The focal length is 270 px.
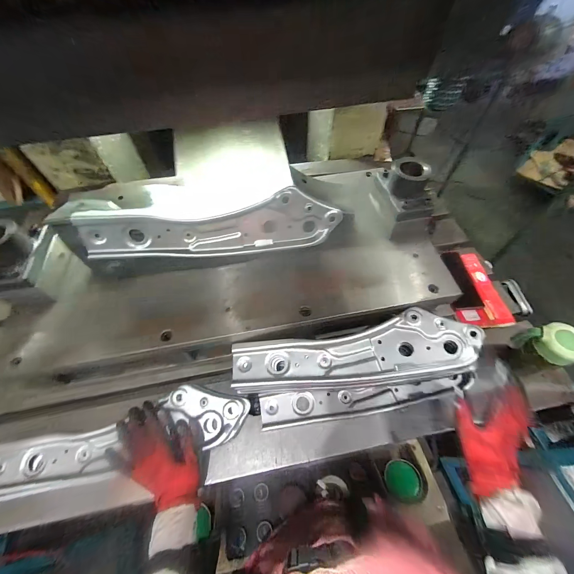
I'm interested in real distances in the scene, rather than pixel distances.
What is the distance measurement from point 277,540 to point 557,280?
1.506 meters

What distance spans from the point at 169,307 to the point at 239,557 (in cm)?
48.9

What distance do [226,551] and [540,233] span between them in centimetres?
156.7

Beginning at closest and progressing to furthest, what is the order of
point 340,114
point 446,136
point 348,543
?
point 348,543
point 340,114
point 446,136

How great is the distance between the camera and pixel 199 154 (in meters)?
1.146

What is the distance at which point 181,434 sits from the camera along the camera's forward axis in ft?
1.417

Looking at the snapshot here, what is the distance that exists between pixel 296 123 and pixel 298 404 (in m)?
1.056

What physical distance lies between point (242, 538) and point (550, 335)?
0.668m

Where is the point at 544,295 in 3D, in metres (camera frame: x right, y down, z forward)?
(1.235, 0.043, 1.283)

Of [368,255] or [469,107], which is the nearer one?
[368,255]

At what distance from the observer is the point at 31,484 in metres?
0.463

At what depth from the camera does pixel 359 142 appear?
0.870 metres

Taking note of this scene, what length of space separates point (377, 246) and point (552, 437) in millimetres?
717

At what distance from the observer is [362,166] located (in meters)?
0.820

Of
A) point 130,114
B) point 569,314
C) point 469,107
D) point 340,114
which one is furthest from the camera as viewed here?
point 469,107

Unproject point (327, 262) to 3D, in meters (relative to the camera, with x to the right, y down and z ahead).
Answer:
(0.090, -0.054, 0.588)

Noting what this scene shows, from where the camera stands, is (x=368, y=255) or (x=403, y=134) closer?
(x=368, y=255)

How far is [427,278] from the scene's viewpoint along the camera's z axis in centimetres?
51.4

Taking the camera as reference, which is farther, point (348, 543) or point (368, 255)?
point (368, 255)

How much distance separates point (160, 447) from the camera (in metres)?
0.438

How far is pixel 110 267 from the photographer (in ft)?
1.663

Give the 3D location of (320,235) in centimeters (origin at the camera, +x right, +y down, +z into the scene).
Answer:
(6.6, -10.0, 52.0)

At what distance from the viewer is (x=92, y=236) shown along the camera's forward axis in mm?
435
